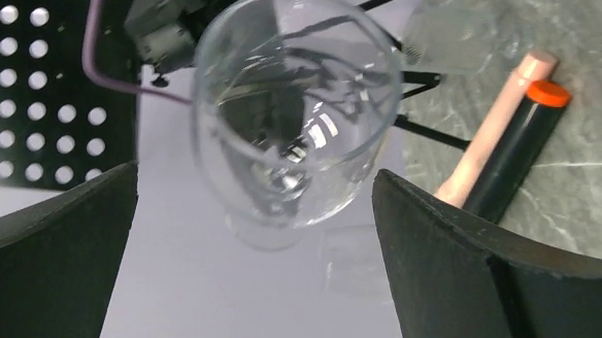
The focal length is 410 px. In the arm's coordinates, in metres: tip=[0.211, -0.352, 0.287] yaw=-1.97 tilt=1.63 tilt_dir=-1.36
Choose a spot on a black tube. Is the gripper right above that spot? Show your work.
Black tube: at (538, 113)
Spot straight below the gripper: right of the image
Error right in the image ≈ 0.069 m, ignoring height (the point only appears left of the landing spot because of the viewpoint)
Error up in the image ≈ 0.205 m
Image right, in the arm's axes = (cos(yaw), sin(yaw)) = (cos(-1.97), sin(-1.97)) = (-0.389, -0.921)
Image up, in the arm's axes = (-sin(yaw), cos(yaw)) = (0.921, -0.389)
Move = error right × image right + error up × image up = 0.069 × (-0.389, -0.921) + 0.205 × (0.921, -0.389) = (0.162, -0.143) m
Target = tip + move = (0.211, -0.352) + (0.162, -0.143) = (0.373, -0.495) m
Distance to move = √(0.162² + (-0.143)²) = 0.216 m
Lined up (within 0.02 m)? 0.216 ≥ 0.02, so no
